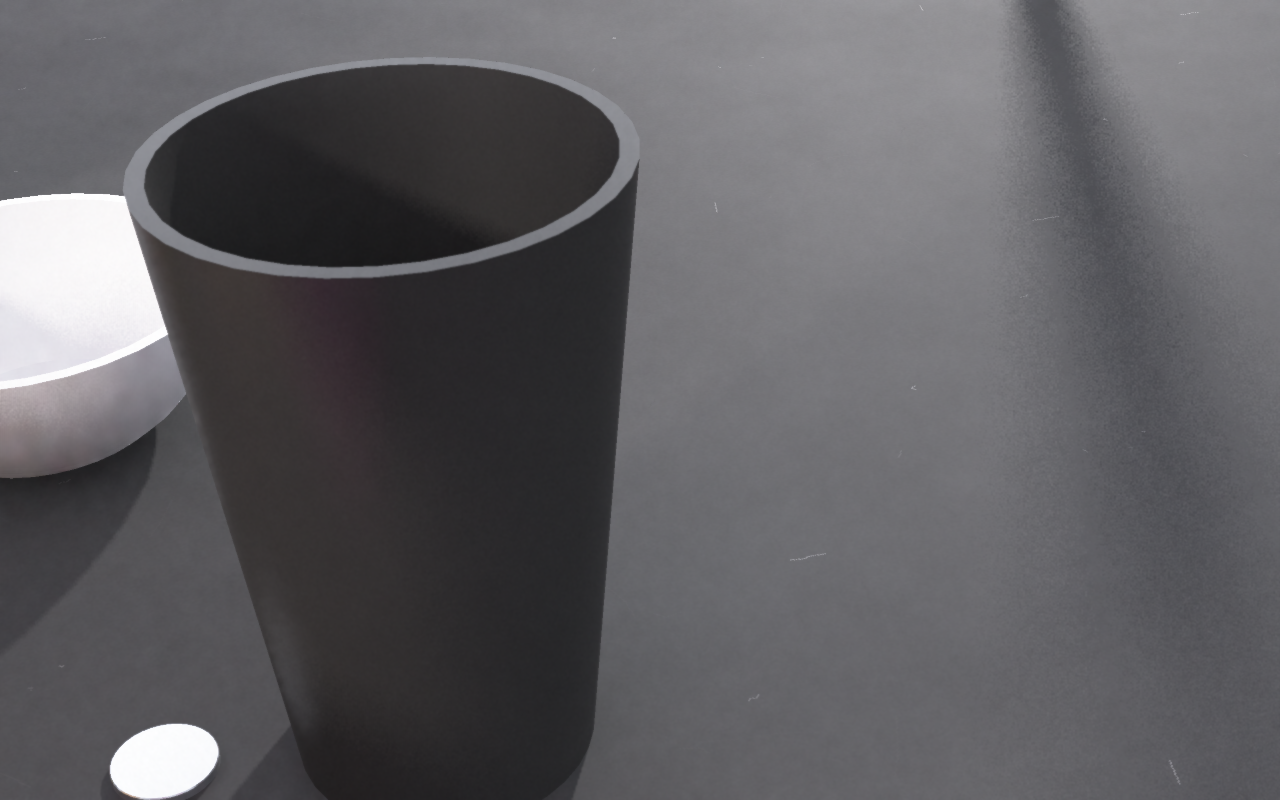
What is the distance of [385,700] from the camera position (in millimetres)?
296

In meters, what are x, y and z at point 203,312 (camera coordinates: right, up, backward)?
(-0.061, 0.012, -0.258)

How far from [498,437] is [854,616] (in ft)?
0.386

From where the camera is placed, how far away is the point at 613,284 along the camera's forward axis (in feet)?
0.898

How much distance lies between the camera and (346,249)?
12.56 inches

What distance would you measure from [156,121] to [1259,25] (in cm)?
35.7

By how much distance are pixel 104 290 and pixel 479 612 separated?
20.0 centimetres

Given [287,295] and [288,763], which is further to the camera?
[288,763]

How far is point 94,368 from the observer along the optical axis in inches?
14.79

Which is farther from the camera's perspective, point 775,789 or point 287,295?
point 775,789

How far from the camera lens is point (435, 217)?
319mm

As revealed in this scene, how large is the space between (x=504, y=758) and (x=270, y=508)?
63mm

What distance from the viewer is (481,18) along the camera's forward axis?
2.091 feet

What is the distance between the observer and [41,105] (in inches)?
23.00

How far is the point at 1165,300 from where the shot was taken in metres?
0.461

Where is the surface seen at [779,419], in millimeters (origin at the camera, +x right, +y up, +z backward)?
(32, -4, -421)

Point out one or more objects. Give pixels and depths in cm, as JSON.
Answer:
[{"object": "coin", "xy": [165, 763], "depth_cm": 32.9}]

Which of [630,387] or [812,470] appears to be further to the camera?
[630,387]
